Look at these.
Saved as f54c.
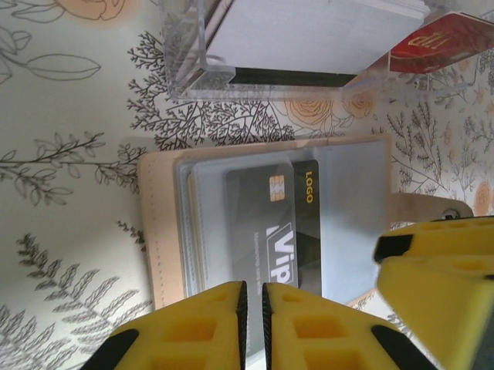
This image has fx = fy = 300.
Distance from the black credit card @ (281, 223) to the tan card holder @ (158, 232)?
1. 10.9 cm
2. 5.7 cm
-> 2. 5.7 cm
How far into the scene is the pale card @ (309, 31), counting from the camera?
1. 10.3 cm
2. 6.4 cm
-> 1. 10.3 cm
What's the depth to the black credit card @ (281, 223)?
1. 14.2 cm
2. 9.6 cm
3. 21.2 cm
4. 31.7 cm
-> 1. 14.2 cm
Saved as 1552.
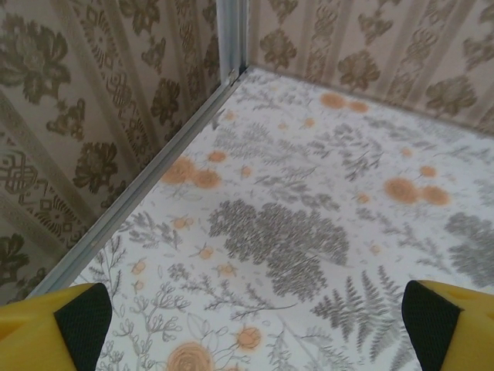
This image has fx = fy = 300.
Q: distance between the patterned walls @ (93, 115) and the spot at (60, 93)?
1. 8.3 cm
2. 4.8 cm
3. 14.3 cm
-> 2. 4.8 cm
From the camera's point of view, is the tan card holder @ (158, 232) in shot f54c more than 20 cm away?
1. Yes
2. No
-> 2. No
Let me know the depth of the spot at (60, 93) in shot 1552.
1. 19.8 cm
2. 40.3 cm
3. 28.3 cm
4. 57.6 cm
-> 3. 28.3 cm
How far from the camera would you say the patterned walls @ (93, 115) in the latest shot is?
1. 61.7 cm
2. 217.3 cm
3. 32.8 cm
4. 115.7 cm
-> 3. 32.8 cm
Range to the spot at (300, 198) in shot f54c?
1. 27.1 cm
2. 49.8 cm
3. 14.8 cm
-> 3. 14.8 cm
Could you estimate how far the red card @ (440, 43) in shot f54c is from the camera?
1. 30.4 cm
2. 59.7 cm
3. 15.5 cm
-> 3. 15.5 cm
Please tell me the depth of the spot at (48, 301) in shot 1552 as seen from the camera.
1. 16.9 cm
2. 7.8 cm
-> 2. 7.8 cm
